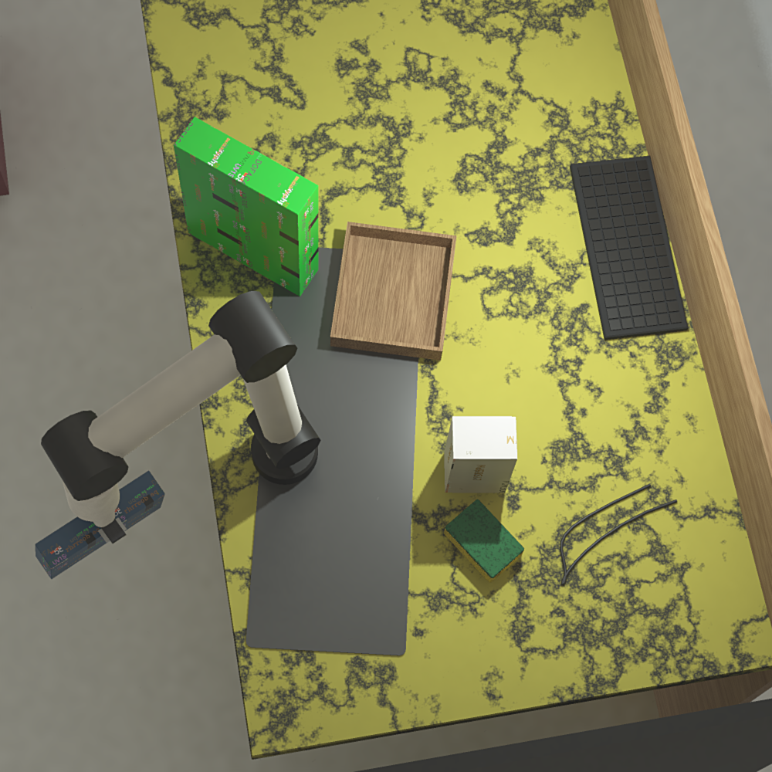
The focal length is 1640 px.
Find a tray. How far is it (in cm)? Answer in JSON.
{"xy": [393, 291], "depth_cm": 252.3}
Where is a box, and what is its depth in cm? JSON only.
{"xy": [480, 454], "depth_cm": 227.1}
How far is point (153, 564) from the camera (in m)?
3.209
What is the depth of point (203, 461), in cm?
328.7
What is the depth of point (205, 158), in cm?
228.0
